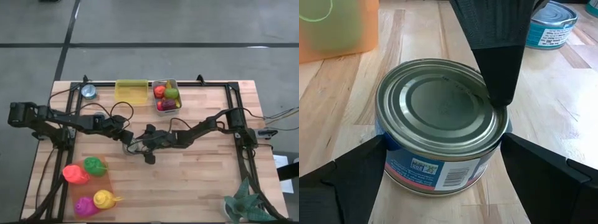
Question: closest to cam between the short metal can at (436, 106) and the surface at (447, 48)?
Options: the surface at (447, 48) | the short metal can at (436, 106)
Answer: the short metal can at (436, 106)

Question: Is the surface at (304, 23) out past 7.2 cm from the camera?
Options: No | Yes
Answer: Yes

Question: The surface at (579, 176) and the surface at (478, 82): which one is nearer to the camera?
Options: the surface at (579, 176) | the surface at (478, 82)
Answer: the surface at (579, 176)

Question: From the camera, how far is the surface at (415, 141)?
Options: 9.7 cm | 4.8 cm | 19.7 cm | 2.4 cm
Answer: 9.7 cm

